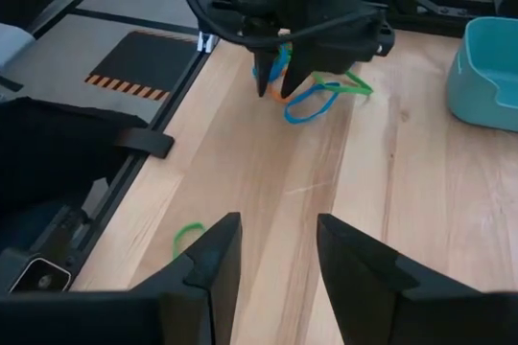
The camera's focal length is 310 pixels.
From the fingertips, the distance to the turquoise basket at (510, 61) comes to 15.1 in.
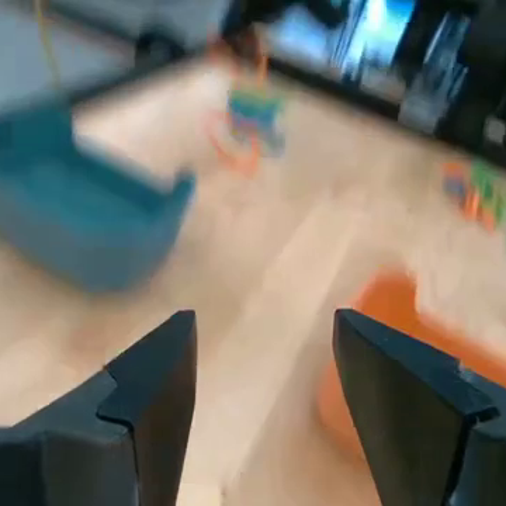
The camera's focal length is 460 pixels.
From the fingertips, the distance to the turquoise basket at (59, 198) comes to 10.9 in.
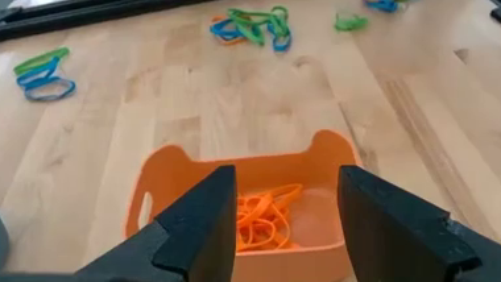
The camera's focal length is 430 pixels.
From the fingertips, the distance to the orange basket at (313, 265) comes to 6.3 in.
